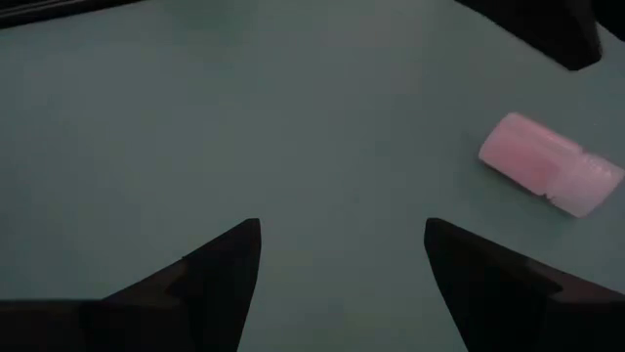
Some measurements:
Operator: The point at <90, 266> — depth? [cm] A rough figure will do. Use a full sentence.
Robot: The point at <90, 266> lies at roughly 19 centimetres from the camera.
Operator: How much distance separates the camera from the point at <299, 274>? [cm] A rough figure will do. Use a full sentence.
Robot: The depth of the point at <299, 274> is 18 centimetres.
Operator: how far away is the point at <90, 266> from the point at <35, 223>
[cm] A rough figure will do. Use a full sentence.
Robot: The estimated distance from the point at <90, 266> to the point at <35, 223> is 6 centimetres.
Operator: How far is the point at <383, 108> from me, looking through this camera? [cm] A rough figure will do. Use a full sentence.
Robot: Looking through the camera, the point at <383, 108> is about 24 centimetres away.
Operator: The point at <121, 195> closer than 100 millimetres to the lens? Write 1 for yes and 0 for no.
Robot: 0
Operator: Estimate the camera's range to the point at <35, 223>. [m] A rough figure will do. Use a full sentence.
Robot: The camera sees the point at <35, 223> at a depth of 0.21 metres.
